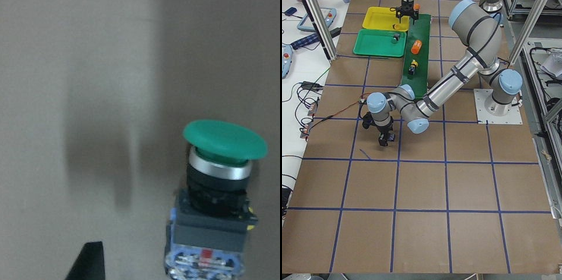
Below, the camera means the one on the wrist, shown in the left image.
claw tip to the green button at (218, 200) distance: 22 mm
